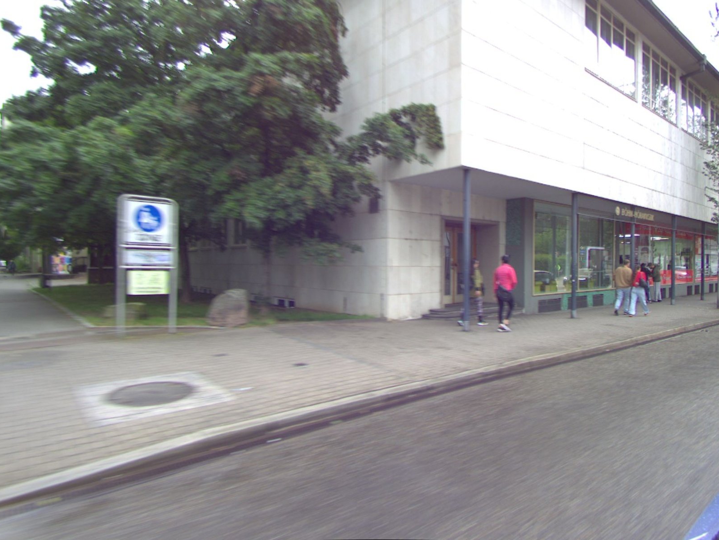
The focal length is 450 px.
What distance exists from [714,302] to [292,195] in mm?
19760

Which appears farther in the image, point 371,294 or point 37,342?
point 371,294

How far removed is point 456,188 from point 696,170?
44.9 ft

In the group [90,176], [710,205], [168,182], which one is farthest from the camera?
[710,205]

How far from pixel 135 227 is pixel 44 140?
665 cm

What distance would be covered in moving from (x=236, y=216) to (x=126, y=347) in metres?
3.13

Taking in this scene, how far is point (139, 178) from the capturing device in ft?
35.9

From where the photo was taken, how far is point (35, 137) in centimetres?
1217

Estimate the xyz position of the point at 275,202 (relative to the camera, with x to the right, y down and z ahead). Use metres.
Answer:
(-1.65, -1.29, 8.90)

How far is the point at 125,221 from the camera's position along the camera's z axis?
25.3 feet

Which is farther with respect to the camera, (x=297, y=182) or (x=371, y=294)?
(x=371, y=294)

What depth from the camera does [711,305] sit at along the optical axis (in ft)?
57.2

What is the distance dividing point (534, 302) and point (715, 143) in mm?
12263

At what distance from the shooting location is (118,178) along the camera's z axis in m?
10.9

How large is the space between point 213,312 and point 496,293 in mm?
6217

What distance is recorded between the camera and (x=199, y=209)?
10.6m

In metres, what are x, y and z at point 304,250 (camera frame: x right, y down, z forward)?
(-1.18, -0.41, 9.70)

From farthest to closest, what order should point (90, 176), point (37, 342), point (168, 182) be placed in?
point (90, 176)
point (168, 182)
point (37, 342)

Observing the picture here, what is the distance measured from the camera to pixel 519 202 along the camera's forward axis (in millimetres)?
14089

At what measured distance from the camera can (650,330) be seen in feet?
33.4

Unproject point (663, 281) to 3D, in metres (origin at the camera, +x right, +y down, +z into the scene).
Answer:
(14.97, 0.56, 21.34)

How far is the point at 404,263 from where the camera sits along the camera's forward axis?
1170cm
